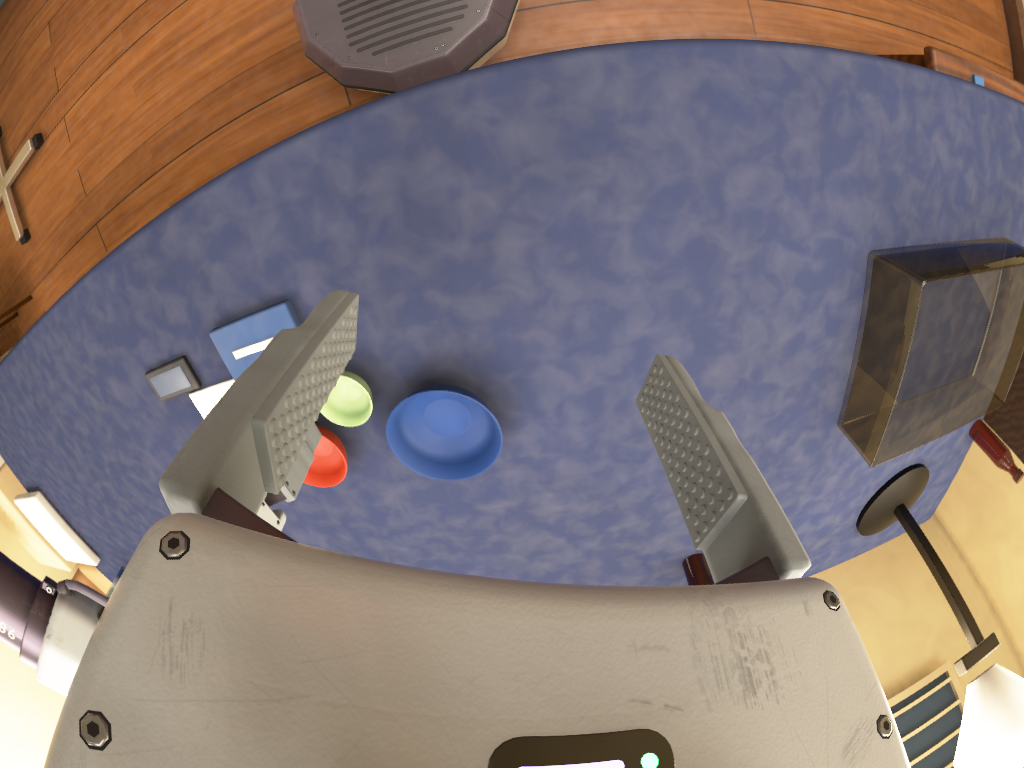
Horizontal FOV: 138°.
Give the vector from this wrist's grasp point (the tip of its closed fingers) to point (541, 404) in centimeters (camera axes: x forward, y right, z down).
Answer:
(44.4, 4.2, 4.0)

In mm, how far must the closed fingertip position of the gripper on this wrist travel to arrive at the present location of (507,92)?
369

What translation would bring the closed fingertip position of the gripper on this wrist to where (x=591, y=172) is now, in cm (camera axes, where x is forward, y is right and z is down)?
(27.5, 8.8, -21.9)

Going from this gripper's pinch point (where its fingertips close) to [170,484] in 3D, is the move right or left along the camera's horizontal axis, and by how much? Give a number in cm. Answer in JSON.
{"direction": "left", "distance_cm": 5.6}

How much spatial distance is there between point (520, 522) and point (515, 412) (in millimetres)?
247

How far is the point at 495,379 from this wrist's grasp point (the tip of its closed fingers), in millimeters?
421

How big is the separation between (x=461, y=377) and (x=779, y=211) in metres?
0.473

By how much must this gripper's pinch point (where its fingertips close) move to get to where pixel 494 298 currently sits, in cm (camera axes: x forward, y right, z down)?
(35.7, -1.9, -9.1)

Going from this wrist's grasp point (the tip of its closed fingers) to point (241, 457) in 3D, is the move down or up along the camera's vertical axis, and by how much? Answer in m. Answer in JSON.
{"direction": "down", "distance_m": 0.026}

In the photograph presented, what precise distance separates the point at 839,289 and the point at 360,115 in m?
0.671

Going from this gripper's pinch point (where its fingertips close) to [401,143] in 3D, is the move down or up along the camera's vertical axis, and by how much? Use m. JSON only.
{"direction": "up", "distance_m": 0.247}

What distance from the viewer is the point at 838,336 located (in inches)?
20.86

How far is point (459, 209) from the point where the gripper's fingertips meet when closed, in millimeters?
353

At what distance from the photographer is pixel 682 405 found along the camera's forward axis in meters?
0.124

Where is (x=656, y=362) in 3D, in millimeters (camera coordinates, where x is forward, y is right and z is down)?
(147, 52, -8)

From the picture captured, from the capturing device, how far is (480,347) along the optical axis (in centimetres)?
53.9

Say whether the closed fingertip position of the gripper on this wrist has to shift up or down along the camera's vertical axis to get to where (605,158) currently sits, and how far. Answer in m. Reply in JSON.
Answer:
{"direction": "up", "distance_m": 0.233}

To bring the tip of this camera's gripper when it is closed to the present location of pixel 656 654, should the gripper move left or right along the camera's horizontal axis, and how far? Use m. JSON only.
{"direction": "right", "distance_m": 0.018}

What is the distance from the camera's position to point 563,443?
24.78 inches

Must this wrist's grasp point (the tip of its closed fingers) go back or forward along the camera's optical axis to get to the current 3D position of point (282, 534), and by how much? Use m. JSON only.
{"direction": "back", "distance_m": 0.087}
